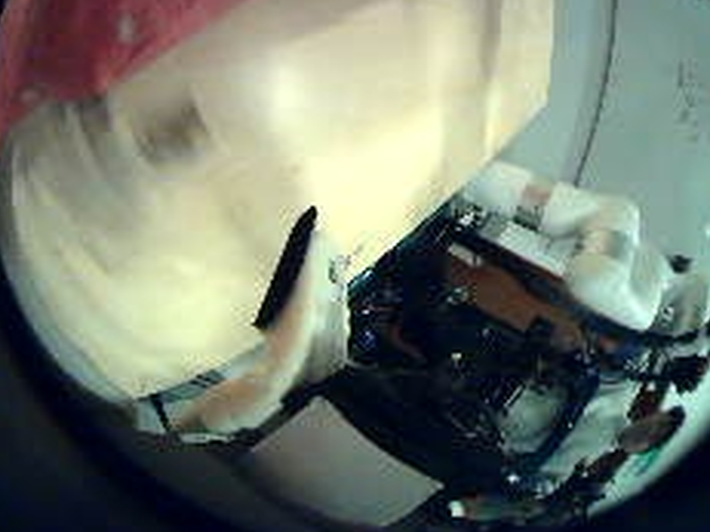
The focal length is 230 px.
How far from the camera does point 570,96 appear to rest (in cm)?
51.8

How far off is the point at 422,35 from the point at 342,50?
3.25 inches

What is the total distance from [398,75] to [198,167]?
6.30 inches

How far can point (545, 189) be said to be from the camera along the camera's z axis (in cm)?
27.6

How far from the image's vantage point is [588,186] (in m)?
0.78

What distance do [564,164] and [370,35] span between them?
4.141 feet

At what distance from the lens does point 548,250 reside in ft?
4.27

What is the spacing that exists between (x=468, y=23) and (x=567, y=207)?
0.30 m

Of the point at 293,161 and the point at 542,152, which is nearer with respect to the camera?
the point at 293,161

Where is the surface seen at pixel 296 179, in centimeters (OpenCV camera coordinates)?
(-4.3, -5.7, 16.0)

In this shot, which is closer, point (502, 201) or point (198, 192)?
point (198, 192)

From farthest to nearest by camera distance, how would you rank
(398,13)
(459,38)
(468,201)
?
(468,201) → (459,38) → (398,13)

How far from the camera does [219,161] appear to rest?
0.407 feet

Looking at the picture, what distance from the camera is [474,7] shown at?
0.11m

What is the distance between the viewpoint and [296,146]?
142 mm

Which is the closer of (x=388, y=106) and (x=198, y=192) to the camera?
(x=198, y=192)

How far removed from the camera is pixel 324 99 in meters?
0.13

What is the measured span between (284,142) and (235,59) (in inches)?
2.36

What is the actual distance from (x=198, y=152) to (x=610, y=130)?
1.27 m

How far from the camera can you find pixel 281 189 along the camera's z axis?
0.522 ft

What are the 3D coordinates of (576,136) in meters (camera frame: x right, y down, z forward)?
(0.995, -0.444, 0.640)

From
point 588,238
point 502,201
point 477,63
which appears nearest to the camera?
point 477,63

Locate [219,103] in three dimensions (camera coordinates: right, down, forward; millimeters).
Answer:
(-80, -76, 100)
